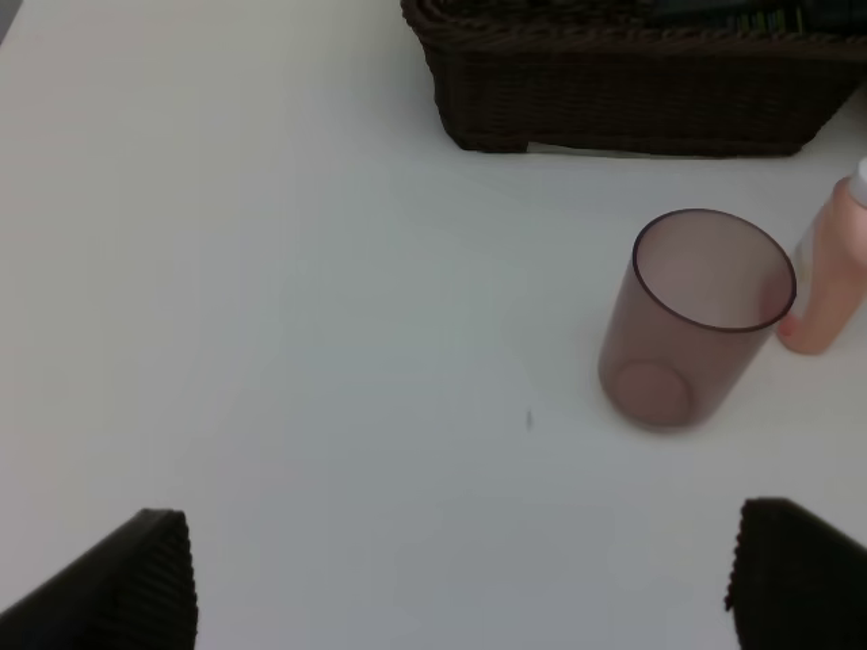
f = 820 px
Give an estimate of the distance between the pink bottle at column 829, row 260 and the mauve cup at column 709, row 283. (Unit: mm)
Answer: 69 mm
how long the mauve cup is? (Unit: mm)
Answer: 114 mm
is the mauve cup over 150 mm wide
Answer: no
